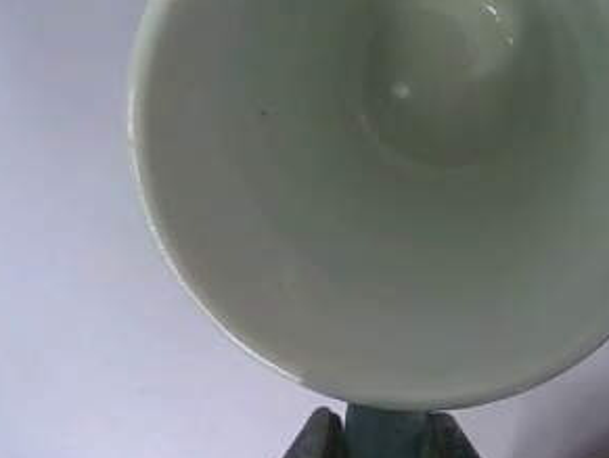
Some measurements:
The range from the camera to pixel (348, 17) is five inches.
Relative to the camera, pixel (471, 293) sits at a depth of five inches.
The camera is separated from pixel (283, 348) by four inches.
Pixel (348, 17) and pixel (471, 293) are two inches apart.
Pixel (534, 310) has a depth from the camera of four inches.
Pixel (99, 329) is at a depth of ten inches.
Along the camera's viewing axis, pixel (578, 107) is five inches out.
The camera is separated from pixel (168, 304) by nine inches.
